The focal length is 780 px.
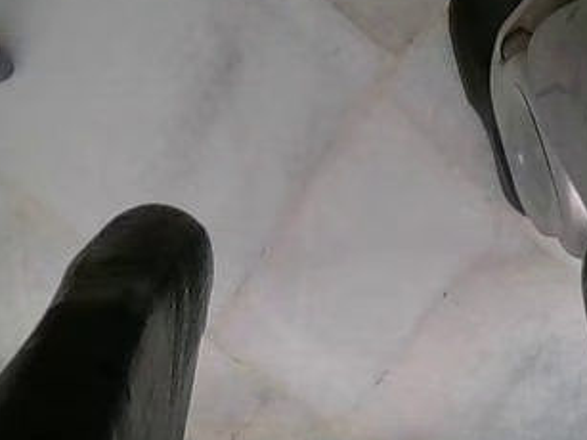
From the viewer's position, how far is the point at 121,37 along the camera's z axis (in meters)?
0.61

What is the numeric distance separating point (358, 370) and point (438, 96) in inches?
9.59

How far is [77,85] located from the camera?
62.7 cm

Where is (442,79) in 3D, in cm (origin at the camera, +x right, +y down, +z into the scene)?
(11.4, -10.7, 58.5)

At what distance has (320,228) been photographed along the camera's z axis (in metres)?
0.64

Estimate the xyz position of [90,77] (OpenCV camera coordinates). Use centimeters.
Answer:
(-16.0, -11.3, 62.4)

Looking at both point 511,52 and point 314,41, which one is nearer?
point 511,52

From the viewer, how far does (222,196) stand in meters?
0.64

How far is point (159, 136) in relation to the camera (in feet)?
2.07

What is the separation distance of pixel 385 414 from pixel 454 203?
0.657 feet

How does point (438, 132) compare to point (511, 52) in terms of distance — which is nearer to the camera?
point (511, 52)

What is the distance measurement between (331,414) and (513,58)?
443mm

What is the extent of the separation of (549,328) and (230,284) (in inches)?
10.58

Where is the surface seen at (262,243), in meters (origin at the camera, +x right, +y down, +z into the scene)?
(-0.025, 0.020, 0.645)

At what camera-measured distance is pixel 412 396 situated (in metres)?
0.67

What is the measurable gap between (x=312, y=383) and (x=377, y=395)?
57mm

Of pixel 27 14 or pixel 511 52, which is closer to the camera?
pixel 511 52

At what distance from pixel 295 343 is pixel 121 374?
2.005ft

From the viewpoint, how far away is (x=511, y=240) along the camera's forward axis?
613 mm

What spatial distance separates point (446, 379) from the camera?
65.7 cm

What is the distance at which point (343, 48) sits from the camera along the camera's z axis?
0.59m
